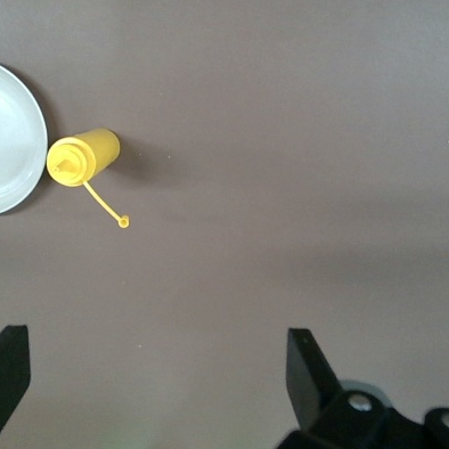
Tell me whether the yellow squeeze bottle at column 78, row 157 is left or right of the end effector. left
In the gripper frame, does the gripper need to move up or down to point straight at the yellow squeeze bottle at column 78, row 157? up
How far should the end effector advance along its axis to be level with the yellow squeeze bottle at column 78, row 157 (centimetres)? 25.5
